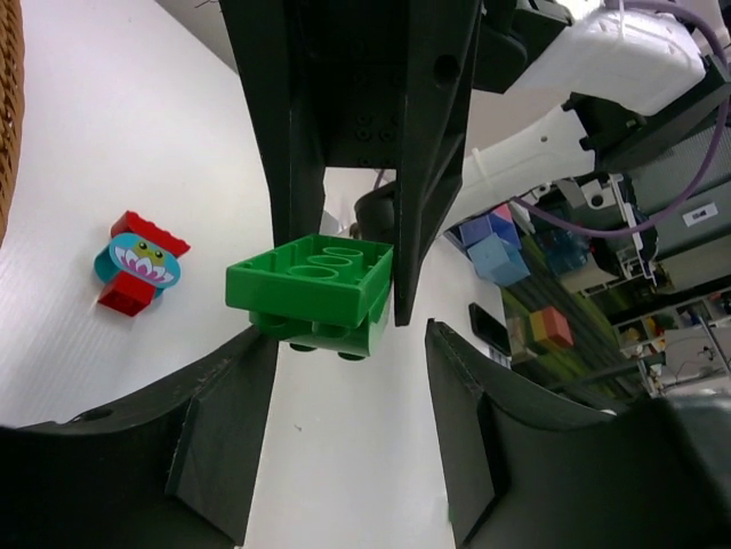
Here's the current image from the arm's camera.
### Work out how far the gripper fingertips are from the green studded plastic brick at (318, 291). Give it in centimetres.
5.4 centimetres

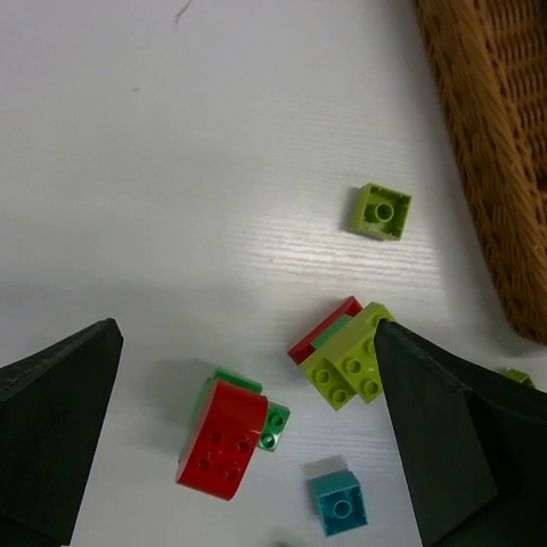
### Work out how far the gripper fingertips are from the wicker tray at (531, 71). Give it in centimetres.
31.5 centimetres

